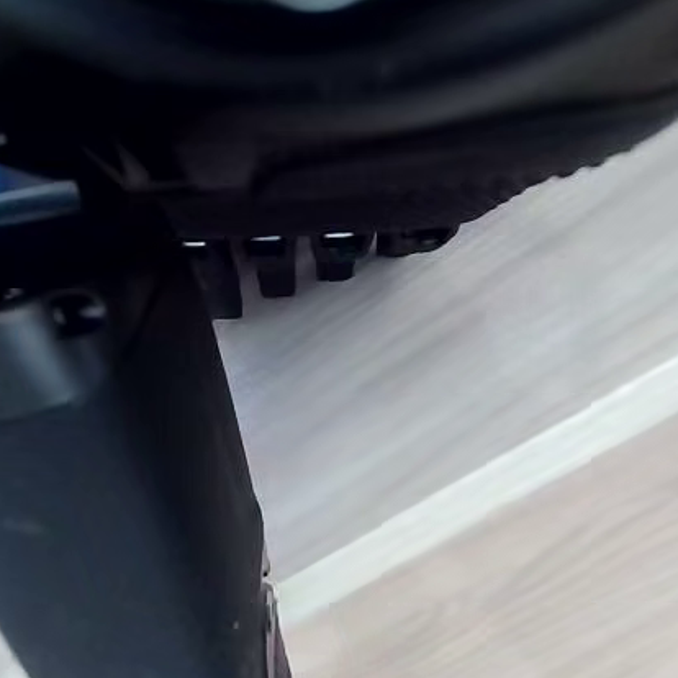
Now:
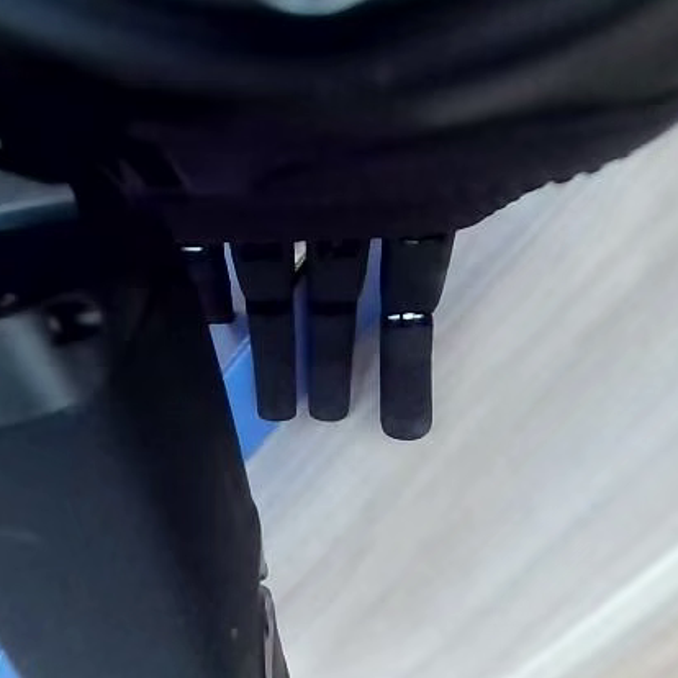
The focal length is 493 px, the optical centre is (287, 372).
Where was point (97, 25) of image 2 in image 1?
on the gripper
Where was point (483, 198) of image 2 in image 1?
on the gripper
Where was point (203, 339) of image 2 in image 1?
on the gripper
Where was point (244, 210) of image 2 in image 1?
on the gripper
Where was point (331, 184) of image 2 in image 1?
on the gripper
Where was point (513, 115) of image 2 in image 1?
on the gripper
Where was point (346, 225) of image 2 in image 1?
on the gripper
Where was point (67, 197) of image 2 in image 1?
on the gripper
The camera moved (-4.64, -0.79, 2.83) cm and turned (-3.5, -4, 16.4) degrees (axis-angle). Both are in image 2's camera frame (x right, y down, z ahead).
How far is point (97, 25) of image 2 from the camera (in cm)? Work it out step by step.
In image 1: it moves with the camera, so can't triangulate
Depth ≈ 4.1 cm
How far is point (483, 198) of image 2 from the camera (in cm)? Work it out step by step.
In image 1: it moves with the camera, so can't triangulate
Depth ≈ 6.2 cm
